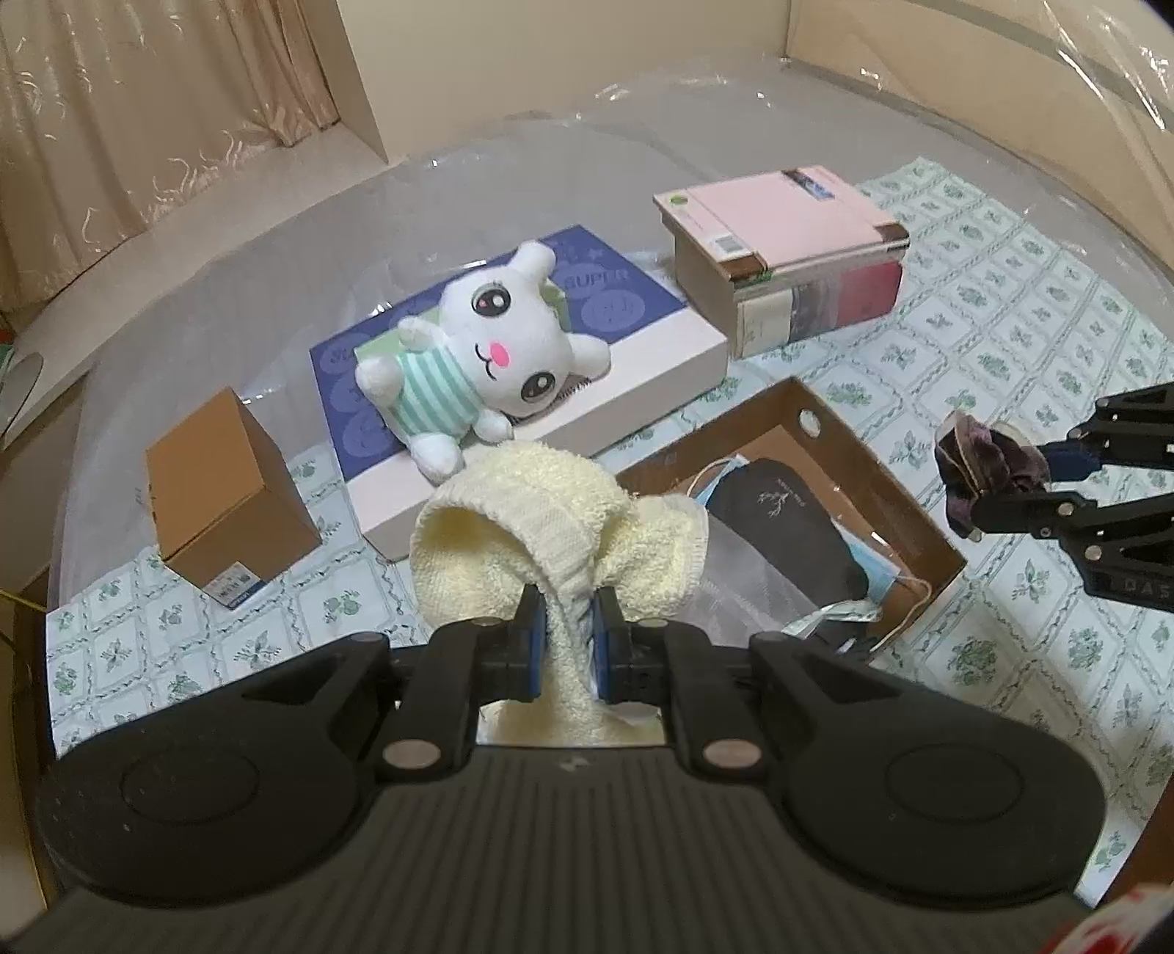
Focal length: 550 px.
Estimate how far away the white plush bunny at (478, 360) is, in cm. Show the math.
Real size ≈ 15.4 cm
Edges: (386, 424), (553, 310)
Size in the image = sqrt((553 - 386)^2 + (424 - 310)^2) = 202 px
Depth = focal length * real size / size in the image = 550 * 15.4 / 202 = 41.9 cm
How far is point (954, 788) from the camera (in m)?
0.044
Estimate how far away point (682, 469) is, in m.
0.438
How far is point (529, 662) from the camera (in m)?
0.099
